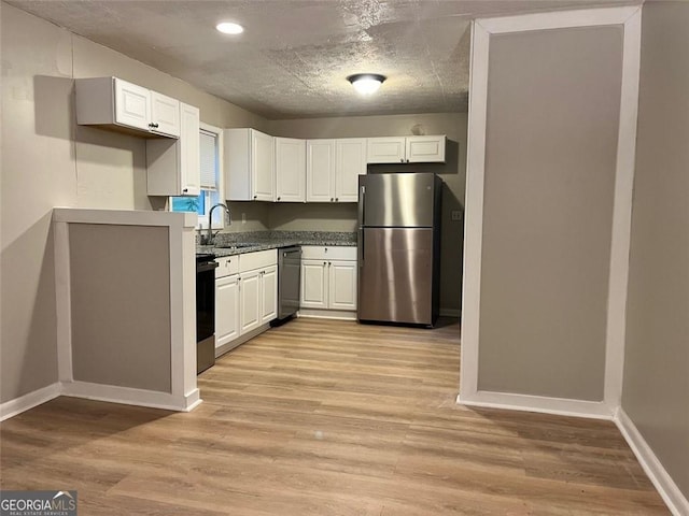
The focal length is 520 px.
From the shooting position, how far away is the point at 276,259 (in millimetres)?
5285

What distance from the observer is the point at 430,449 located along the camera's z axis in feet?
8.64

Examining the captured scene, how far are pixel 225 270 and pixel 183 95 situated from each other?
1658 millimetres

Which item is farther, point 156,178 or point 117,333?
point 156,178

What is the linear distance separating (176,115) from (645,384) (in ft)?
11.5

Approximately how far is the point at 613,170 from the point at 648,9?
2.78 ft

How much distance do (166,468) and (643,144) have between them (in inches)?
115

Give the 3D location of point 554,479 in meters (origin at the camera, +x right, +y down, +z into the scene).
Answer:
(0.95, 1.00, 2.35)

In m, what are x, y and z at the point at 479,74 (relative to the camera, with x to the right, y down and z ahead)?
(0.81, -1.10, 3.10)

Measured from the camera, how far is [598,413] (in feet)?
10.1

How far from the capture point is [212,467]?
2438 millimetres

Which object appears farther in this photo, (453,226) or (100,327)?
(453,226)

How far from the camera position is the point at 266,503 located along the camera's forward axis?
2.13m

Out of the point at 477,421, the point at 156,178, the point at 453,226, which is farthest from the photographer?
the point at 453,226

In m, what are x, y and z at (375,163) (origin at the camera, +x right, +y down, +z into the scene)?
(0.35, -1.07, 5.92)

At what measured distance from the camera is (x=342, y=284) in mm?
5785

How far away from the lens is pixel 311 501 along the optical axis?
2.15 metres

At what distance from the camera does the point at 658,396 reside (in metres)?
2.39

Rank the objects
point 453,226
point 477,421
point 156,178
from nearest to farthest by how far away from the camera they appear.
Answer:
point 477,421 → point 156,178 → point 453,226

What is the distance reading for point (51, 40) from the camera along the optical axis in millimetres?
3188

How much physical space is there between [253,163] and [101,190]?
2046 millimetres

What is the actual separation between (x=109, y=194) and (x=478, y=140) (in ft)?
8.39
